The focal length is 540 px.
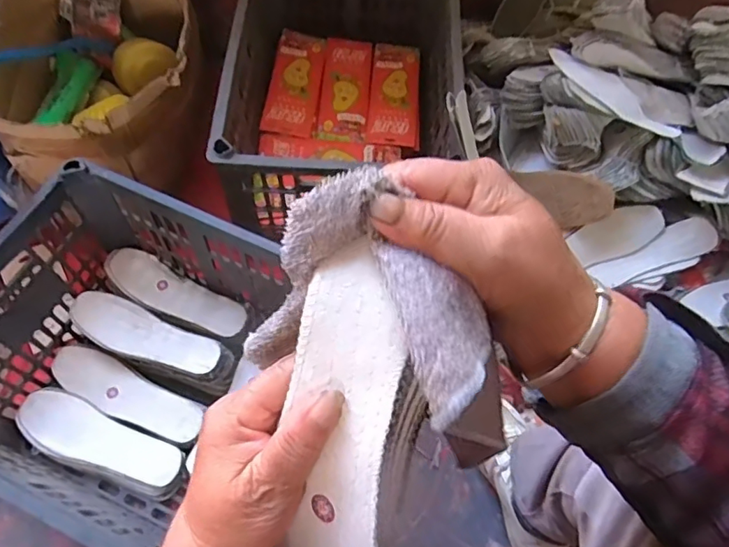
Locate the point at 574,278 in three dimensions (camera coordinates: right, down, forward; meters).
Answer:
(0.094, 0.002, 0.240)

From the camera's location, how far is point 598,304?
0.250m

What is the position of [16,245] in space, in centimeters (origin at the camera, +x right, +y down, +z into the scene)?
(-41.2, -3.3, 63.6)

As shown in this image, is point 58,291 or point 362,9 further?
point 362,9

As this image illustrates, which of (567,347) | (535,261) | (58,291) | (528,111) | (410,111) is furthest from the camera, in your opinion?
(410,111)

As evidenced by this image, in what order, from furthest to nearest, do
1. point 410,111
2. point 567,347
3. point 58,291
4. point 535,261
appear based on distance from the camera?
point 410,111 → point 58,291 → point 567,347 → point 535,261

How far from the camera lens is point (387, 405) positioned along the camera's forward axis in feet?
0.771

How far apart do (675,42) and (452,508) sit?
0.762 m

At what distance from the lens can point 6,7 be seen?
0.781 m

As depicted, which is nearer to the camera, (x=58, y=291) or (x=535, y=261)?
(x=535, y=261)

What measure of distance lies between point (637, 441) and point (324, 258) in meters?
0.176

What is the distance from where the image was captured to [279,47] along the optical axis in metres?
1.042

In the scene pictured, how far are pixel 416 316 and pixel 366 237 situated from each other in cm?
4.2

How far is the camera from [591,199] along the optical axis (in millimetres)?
742

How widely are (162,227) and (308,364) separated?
0.531 m

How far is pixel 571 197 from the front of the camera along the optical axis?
0.756 meters

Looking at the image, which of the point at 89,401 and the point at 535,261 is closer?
the point at 535,261

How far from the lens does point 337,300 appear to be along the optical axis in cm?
23.7

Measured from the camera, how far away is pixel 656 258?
30.89 inches

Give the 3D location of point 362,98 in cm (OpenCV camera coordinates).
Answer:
(-0.5, -33.1, 101.3)

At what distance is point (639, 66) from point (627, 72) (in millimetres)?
19

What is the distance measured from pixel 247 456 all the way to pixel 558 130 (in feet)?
2.246

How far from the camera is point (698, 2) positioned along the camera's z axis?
1236 millimetres
